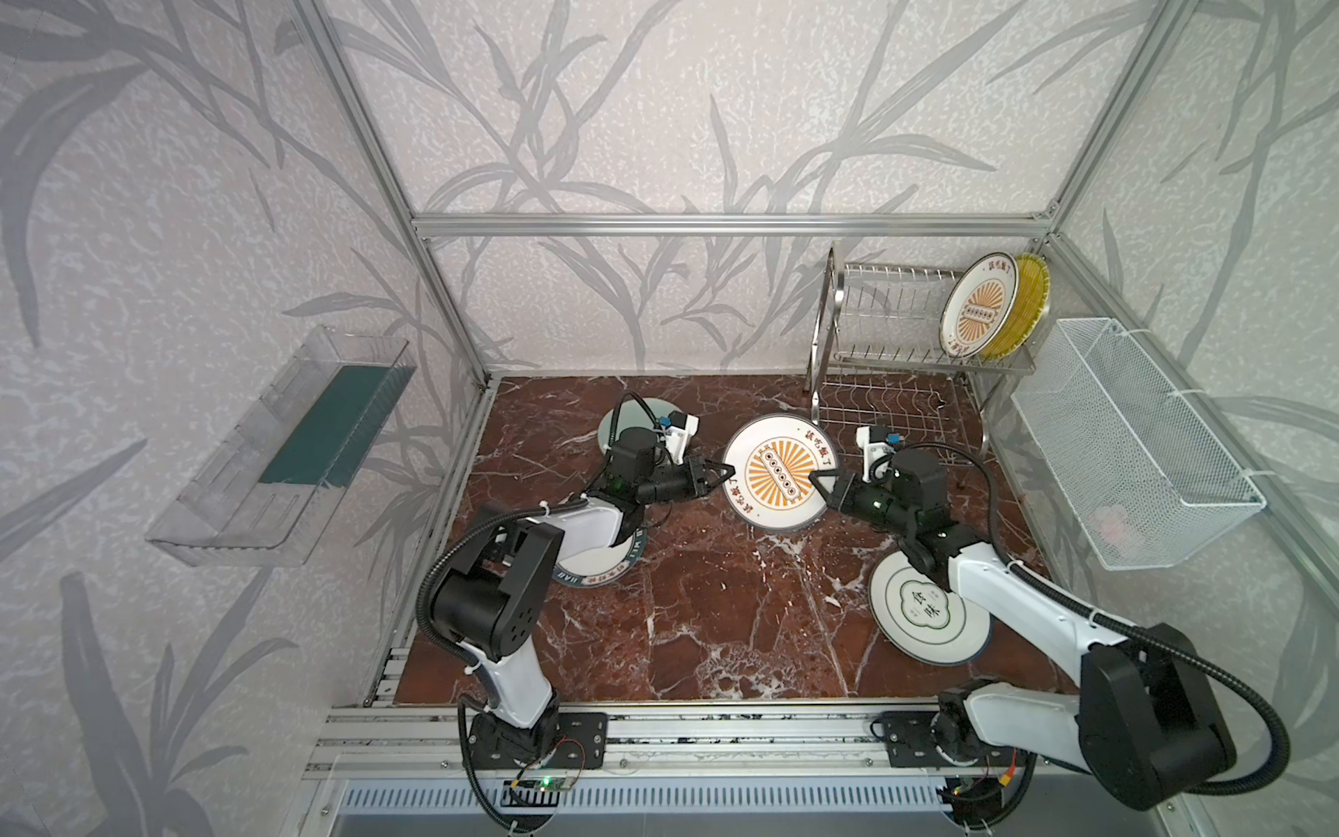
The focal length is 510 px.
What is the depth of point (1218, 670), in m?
0.40
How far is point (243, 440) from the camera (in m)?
0.64
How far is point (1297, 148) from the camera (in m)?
0.59
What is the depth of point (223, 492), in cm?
61.6
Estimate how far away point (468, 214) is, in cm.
96.3
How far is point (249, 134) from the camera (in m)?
0.65
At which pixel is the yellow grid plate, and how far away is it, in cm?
(1034, 282), 80.7 cm
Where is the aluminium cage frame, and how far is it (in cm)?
(422, 226), 96.1 cm
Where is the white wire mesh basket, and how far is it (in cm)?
(1167, 497), 61.2 cm
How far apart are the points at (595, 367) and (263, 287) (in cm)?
67.8
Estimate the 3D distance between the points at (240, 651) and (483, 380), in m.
0.72
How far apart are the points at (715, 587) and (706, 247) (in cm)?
65.6
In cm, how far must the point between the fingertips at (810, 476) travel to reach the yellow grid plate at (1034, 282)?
46.4
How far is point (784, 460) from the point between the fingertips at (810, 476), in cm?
5.0
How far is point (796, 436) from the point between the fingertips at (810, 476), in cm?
7.2
